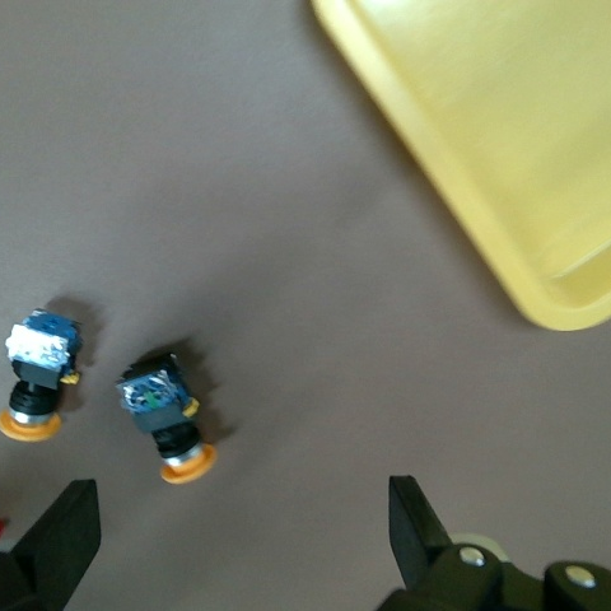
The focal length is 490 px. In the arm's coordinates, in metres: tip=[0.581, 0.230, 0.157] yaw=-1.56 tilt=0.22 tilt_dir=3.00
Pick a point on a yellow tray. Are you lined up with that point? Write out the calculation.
Yellow tray: pixel (535, 108)
Where the gripper would land: (265, 315)
Gap right in the image ≈ 0.155 m
Gap up in the image ≈ 0.124 m
Image right, in the arm's axes = (cos(yaw), sin(yaw)) = (cos(-1.56), sin(-1.56)) = (0.011, -1.000)
Image up, in the arm's axes = (-sin(yaw), cos(yaw)) = (1.000, 0.011)
Move = gap right · image right + gap up · image up = 0.155 · (0.011, -1.000) + 0.124 · (1.000, 0.011) = (0.126, -0.154) m
Target = tip + move = (0.581, 0.230) + (0.126, -0.154) = (0.707, 0.076) m
Distance to move = √(0.126² + (-0.154)²) = 0.199 m
Lined up (within 0.02 m)? 0.199 ≥ 0.02, so no
